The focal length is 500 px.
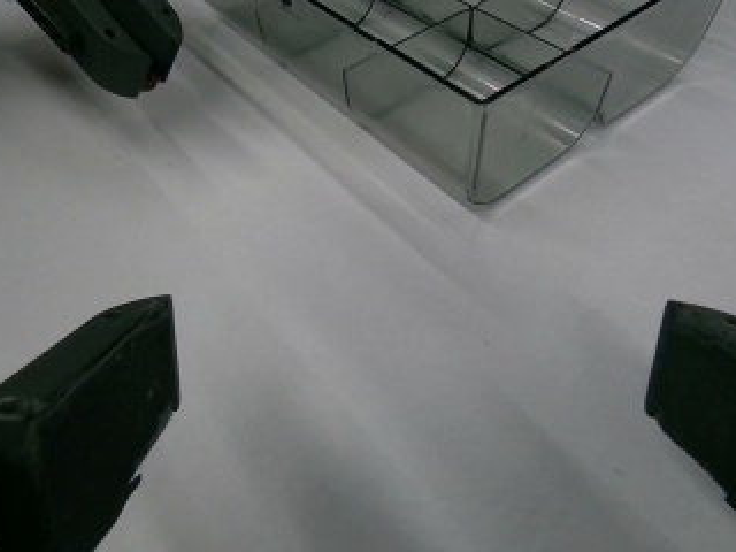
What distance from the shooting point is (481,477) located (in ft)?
0.375

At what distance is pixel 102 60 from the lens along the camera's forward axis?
0.157m

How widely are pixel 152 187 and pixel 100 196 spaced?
20 millimetres

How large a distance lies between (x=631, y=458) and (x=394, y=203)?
0.098m

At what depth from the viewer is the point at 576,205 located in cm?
16.0

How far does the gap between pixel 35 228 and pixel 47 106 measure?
0.077m

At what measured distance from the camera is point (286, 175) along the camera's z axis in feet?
0.584

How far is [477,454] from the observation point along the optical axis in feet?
0.385

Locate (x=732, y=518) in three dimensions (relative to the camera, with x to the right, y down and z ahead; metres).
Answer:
(0.077, 0.051, 0.106)

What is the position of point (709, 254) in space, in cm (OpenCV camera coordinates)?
(10.0, -0.6, 14.6)

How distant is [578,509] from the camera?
109 millimetres

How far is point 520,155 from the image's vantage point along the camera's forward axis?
0.498 ft

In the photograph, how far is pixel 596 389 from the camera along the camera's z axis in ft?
0.407

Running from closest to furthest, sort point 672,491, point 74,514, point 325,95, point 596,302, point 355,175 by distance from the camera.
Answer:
1. point 74,514
2. point 672,491
3. point 596,302
4. point 355,175
5. point 325,95

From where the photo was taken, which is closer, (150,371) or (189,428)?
(150,371)

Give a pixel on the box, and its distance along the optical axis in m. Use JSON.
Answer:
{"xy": [472, 70], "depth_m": 0.204}

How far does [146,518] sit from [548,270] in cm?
12.3
